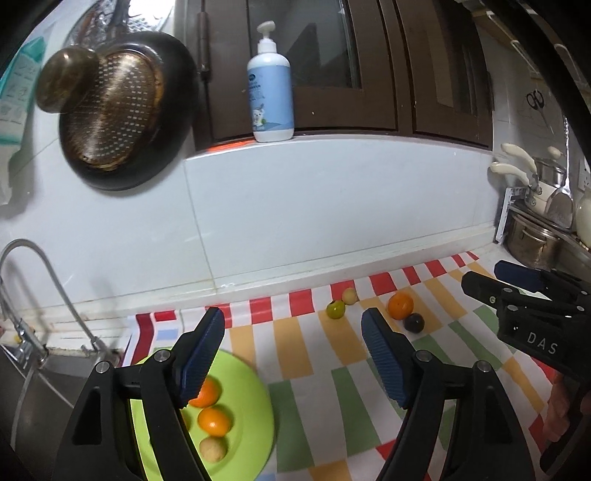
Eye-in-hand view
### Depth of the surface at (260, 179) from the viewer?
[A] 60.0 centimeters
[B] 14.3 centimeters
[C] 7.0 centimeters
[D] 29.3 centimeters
[D]

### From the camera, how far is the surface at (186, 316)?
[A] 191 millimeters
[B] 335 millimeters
[B]

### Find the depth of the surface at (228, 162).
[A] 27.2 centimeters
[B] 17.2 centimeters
[A]

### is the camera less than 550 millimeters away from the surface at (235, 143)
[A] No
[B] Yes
[B]

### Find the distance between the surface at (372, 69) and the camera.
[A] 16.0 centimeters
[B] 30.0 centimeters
[B]

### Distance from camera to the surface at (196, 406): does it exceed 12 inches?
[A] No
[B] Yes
[A]

